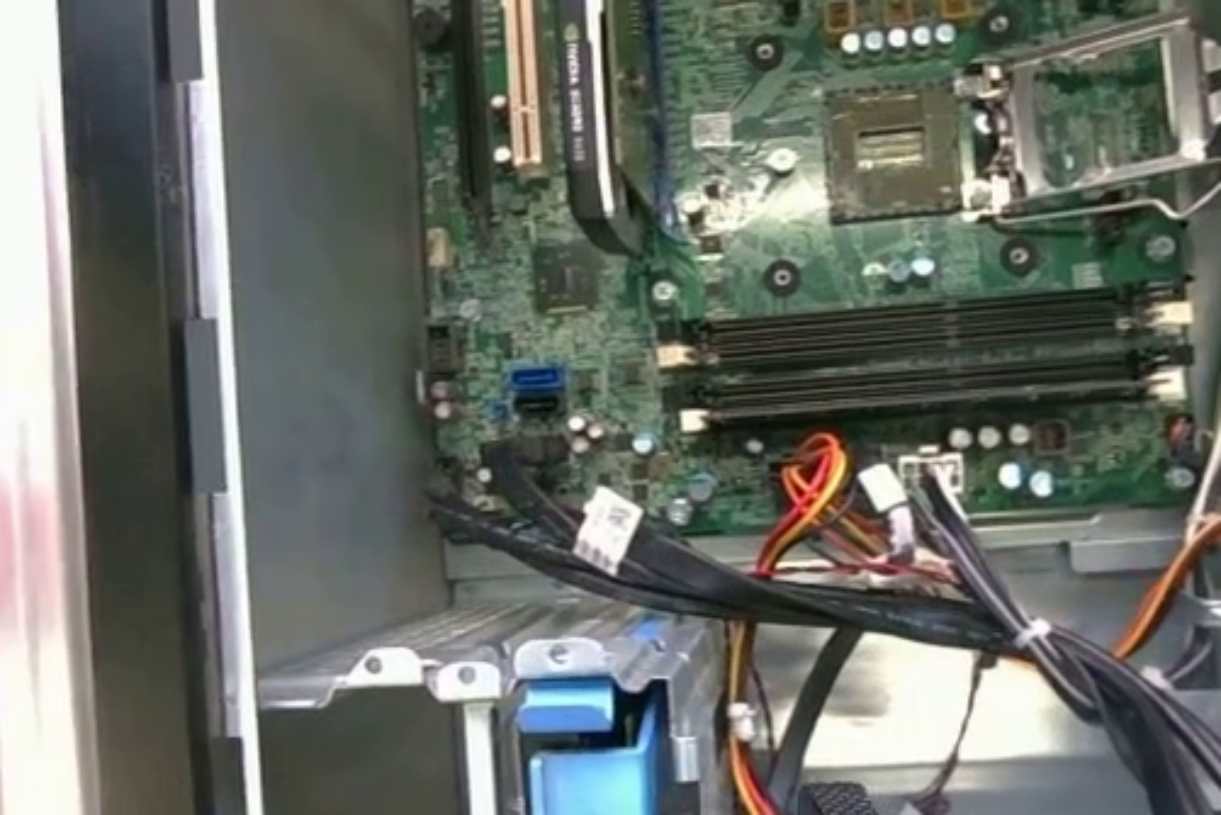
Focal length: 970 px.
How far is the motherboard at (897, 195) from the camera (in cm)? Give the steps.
Real size ~ 23.4 cm
Opposite edges: (424, 199), (1156, 194)
Apparent size = sqrt((1156 - 424)**2 + (199 - 194)**2) = 732 px
Distance from the camera = focal length * real size / apparent size = 970 * 23.4 / 732 = 31.0 cm
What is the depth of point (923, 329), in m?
0.30
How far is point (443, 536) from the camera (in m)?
0.33
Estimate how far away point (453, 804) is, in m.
0.33
